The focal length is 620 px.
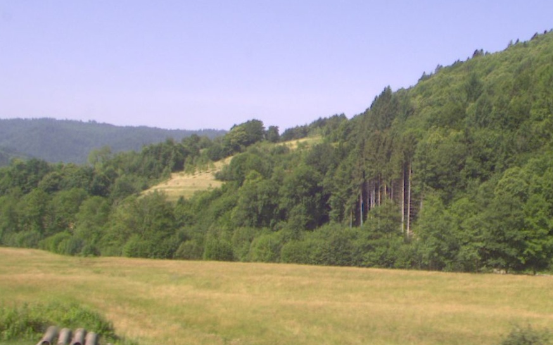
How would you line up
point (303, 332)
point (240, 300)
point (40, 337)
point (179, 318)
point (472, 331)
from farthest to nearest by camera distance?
point (240, 300) > point (179, 318) > point (303, 332) > point (472, 331) > point (40, 337)

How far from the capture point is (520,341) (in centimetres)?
3365

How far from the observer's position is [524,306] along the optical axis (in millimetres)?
68827

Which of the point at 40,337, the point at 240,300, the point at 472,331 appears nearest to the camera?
the point at 40,337

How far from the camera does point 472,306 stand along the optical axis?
69.3 m

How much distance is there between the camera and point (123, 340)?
4667 cm

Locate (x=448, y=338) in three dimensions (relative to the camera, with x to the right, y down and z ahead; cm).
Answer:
(1447, 1342, 5002)

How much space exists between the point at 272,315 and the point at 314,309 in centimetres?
512

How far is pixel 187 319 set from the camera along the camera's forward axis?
211 feet

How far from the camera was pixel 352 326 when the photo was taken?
2226 inches

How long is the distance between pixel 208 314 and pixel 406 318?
20.9m

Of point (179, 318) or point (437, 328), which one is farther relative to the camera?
point (179, 318)

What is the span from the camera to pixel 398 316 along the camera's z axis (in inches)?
2286

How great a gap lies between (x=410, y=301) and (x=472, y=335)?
25751mm

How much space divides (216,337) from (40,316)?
1598 centimetres

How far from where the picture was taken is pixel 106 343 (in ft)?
135

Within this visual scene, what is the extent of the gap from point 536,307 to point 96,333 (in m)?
51.3

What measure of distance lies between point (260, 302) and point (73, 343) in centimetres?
3461

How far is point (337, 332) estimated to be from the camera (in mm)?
55448

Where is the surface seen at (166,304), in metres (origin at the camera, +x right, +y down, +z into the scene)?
(-12.53, 14.82, 73.70)

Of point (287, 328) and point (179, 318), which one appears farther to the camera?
point (179, 318)

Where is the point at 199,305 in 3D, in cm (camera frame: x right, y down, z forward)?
(-850, 1448, 7109)
